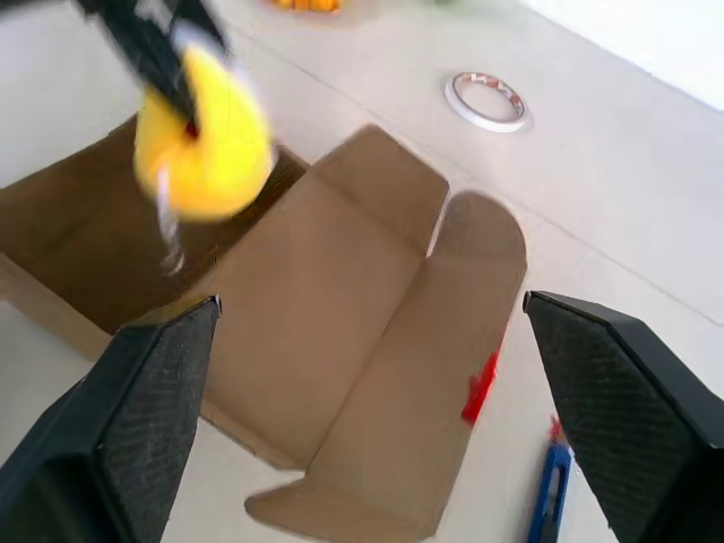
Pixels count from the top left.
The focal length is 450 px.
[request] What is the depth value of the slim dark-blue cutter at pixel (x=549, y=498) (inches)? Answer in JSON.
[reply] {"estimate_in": 9.3}
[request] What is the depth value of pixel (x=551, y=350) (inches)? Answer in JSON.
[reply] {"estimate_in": 3.6}
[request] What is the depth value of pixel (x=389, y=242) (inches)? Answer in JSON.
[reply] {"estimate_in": 11.9}
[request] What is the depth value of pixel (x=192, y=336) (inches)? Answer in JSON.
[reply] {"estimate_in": 3.4}
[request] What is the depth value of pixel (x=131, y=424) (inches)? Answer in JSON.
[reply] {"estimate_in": 2.4}
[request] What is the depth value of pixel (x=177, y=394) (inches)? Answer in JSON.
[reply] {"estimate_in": 3.0}
